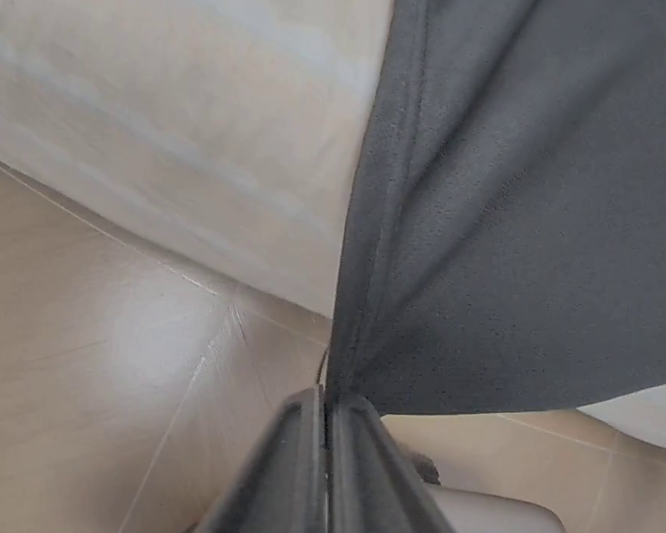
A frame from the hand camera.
how much further is the surface at <556, 433> than the surface at <488, 510> from the cam
By about 28.5 centimetres.
In three-dimensional space, how far apart are the surface at <482, 424> and the surface at <41, 452>?
My estimate is 64.3 centimetres.
Can you tell how far the surface at <353, 147> is from the camera?
The camera is 15.6 centimetres from the surface at <353, 147>.
